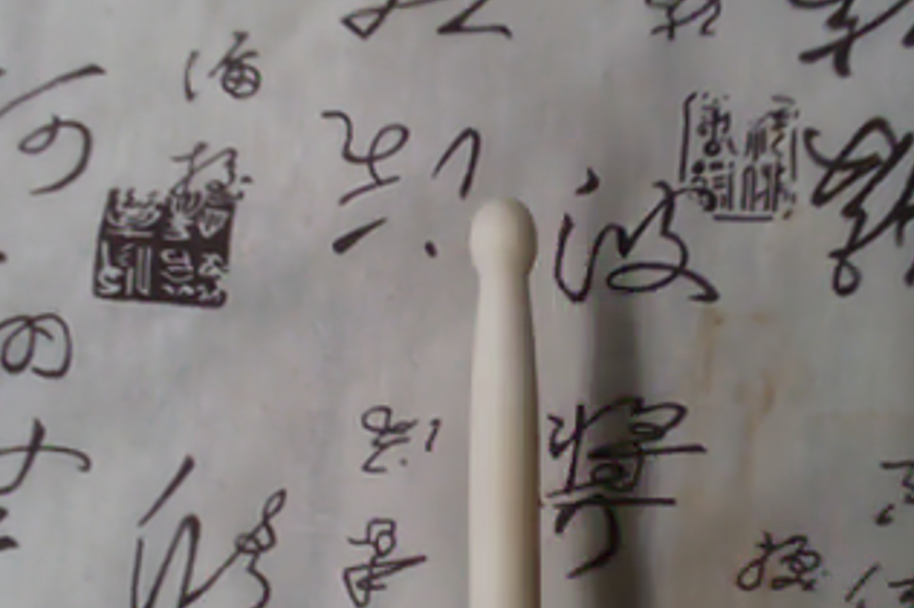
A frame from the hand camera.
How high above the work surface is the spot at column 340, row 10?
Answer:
0 centimeters
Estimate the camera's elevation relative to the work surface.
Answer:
31 centimeters
